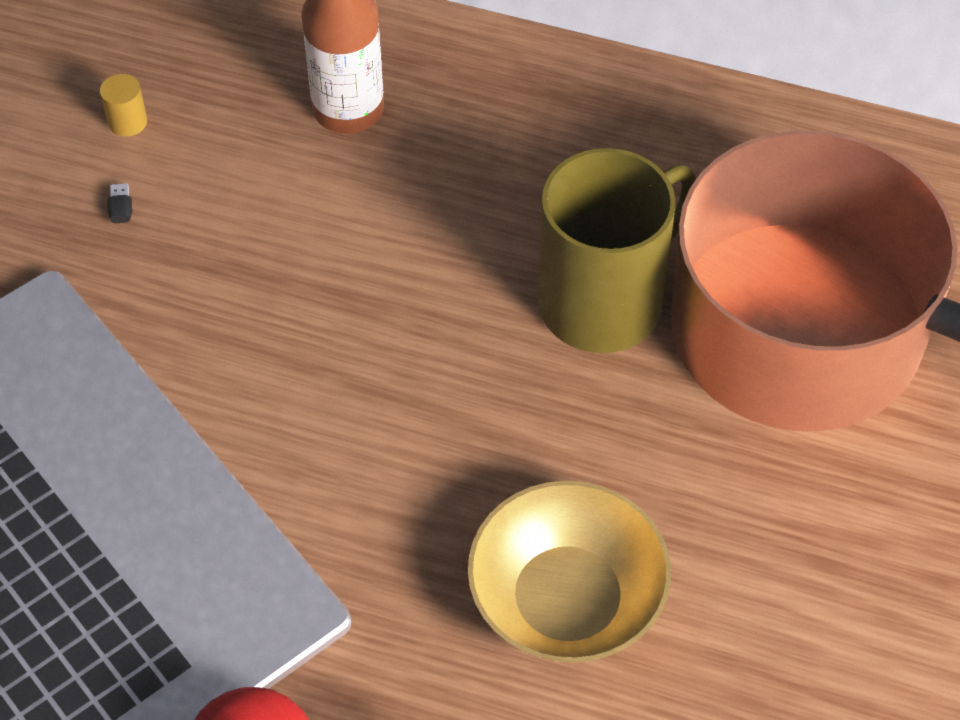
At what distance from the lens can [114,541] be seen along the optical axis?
1.163 m

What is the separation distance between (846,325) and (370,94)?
36.1 centimetres

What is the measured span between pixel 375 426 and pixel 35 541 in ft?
0.724

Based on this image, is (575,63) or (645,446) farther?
(575,63)

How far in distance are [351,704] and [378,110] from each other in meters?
0.444

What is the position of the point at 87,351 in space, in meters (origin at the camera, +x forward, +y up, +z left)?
(1.240, 0.005, 0.252)

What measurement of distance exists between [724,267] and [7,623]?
514 millimetres

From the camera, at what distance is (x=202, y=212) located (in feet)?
4.323

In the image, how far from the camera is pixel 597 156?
1.209 m

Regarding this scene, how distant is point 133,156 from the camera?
1.345 metres

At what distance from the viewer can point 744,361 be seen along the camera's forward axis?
1.175 meters

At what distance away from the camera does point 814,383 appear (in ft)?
3.838

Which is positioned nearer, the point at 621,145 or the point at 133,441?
the point at 133,441

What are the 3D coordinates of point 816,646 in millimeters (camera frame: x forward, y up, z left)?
(1136, -169, -198)

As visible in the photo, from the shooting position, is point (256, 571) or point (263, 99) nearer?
point (256, 571)

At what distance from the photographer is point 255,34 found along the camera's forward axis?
1.409m

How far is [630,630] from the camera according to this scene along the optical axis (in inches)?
44.16

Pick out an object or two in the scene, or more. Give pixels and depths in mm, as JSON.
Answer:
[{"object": "cylinder", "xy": [123, 105], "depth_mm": 1329}, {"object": "pot", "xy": [811, 279], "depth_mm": 1279}]
